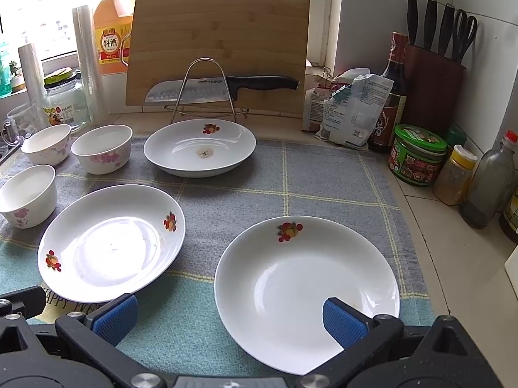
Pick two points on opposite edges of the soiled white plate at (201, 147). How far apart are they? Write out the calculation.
Physical size ≈ 17.8 cm
Edges: (143, 148), (254, 148)
Size in pixels = 254 - 143 = 111 px
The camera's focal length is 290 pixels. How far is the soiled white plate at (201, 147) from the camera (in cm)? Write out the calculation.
Depth = focal length * physical size / size in pixels = 290 * 17.8 / 111 = 46.5 cm
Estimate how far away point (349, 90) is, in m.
0.44
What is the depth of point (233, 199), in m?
0.39
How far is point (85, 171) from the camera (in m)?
0.45
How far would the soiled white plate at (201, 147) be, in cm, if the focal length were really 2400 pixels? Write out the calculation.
Depth = focal length * physical size / size in pixels = 2400 * 17.8 / 111 = 384.9 cm
